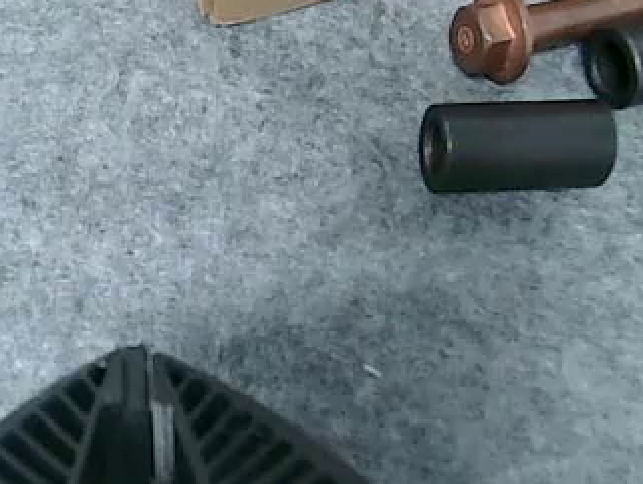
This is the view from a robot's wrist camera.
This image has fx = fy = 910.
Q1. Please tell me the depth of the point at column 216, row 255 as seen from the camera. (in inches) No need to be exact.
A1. Around 7 in.

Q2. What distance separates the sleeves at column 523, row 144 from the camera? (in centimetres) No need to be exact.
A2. Around 18 cm.

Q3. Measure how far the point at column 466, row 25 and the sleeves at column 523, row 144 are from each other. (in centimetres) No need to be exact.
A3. Around 3 cm.

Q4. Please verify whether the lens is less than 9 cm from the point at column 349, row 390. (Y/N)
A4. N.

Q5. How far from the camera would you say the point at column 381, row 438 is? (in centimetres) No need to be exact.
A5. Around 17 cm.

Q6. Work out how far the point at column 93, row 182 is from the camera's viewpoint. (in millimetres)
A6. Around 182 mm.

